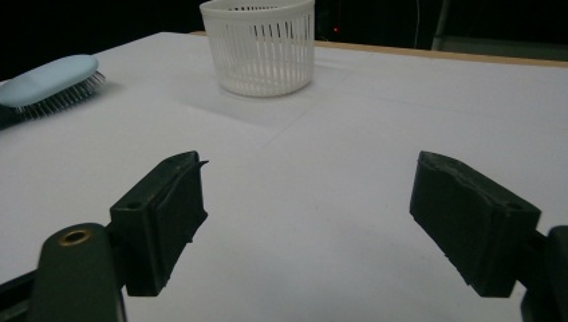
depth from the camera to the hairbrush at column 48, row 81 Close to 350 mm.
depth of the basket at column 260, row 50 Close to 299 mm.
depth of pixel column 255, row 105 Close to 326 mm.
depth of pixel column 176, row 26 Close to 1345 mm.
